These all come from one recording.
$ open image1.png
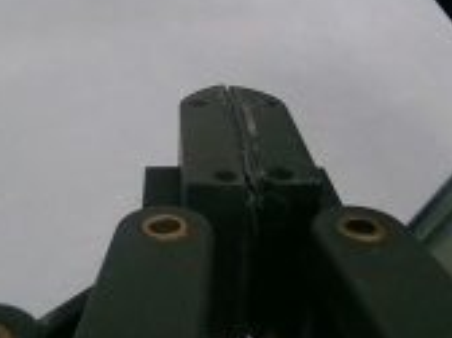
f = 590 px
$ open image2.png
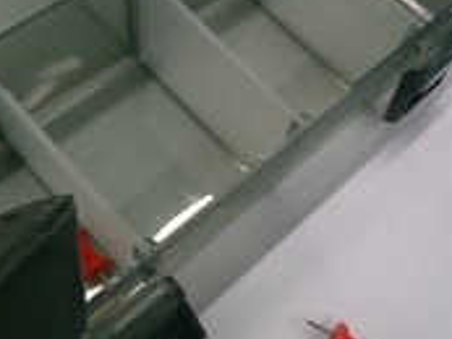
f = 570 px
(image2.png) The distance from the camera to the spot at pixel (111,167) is 173 mm.
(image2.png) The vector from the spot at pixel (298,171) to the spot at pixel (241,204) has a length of 38 mm.
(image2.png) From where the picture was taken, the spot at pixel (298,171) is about 180 mm away.
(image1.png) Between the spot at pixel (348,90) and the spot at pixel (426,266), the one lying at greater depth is the spot at pixel (348,90).
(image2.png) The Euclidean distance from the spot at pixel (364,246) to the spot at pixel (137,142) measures 77 mm.
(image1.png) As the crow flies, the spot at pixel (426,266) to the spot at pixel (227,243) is 26 mm.
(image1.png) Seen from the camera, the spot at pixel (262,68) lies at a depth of 286 mm.
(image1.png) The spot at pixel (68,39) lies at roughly 212 mm from the camera.
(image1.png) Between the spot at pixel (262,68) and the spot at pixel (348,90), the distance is 67 mm.
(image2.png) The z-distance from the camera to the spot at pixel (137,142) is 177 mm.
